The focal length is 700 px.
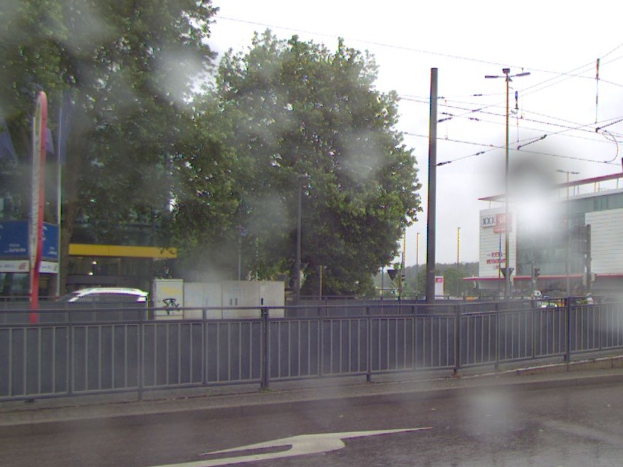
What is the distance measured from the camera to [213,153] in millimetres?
34155

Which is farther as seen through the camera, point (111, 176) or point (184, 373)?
point (111, 176)

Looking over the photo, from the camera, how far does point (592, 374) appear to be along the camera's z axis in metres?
9.88

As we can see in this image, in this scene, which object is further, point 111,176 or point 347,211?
point 347,211

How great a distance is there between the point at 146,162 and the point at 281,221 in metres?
8.50

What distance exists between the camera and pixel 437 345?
9.32 m

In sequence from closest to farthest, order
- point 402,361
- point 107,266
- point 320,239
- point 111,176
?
1. point 402,361
2. point 111,176
3. point 320,239
4. point 107,266

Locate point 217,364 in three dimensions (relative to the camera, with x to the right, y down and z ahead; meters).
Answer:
(-1.04, 1.42, 7.96)

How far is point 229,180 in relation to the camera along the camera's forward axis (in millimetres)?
38178

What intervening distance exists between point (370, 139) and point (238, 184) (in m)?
9.08

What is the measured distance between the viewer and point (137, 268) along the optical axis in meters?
57.8

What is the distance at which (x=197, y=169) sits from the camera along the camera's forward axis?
132 feet

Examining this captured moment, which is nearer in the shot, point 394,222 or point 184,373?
point 184,373

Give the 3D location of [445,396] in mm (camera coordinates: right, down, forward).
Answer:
(1681, 1952, 8559)

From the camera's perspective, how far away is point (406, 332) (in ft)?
29.9

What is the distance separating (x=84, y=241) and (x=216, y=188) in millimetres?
22064

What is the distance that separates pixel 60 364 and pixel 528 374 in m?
5.99

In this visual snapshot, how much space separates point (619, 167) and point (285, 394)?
30.6 ft

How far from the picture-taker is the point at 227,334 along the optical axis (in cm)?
807

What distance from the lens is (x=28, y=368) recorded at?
716 cm

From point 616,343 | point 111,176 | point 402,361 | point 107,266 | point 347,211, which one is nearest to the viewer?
point 402,361

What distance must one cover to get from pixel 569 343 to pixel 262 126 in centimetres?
3194

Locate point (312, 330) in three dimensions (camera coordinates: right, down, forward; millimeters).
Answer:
(22, 1140, 8542)
